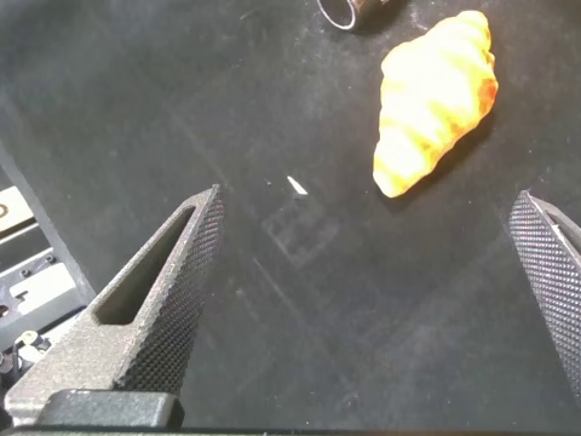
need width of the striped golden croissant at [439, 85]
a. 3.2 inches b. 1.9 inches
a

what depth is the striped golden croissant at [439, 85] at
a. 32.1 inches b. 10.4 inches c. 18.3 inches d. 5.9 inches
b

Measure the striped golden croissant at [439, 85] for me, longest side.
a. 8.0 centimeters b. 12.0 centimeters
b

